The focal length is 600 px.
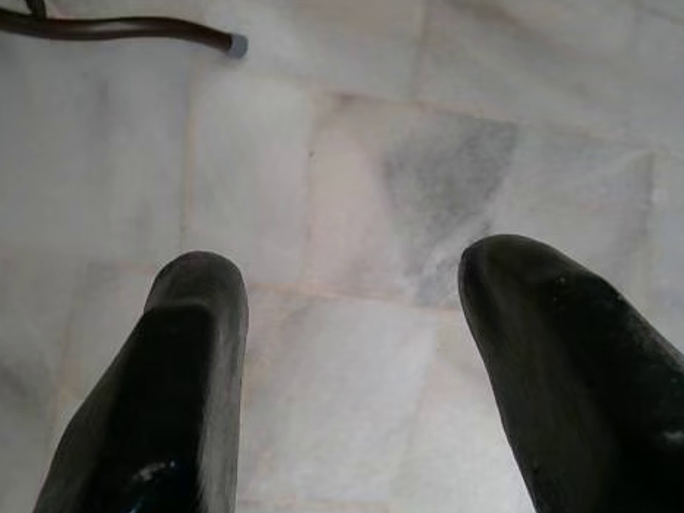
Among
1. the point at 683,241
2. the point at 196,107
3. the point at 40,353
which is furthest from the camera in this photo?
the point at 683,241

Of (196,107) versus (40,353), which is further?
(196,107)

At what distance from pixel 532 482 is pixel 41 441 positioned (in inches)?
25.74

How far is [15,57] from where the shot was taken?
743mm

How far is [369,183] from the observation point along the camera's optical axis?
28.84 inches

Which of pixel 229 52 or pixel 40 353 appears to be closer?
pixel 40 353

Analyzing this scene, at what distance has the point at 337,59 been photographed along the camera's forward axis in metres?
0.772

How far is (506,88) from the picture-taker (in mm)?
801

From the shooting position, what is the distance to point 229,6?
0.769 m

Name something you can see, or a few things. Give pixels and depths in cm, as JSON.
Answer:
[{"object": "floor", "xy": [413, 166], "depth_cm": 74.8}]

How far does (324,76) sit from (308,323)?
317 millimetres

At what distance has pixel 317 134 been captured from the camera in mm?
738

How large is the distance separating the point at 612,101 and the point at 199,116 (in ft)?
1.802

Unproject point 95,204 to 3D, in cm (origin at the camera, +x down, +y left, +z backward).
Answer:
(-6.2, 29.1, -67.9)

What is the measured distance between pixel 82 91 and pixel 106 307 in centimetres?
27.6

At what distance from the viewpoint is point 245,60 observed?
75.0 centimetres

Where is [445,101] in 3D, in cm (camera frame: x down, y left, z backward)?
(-19.9, -13.3, -78.0)

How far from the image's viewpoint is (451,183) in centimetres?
75.1
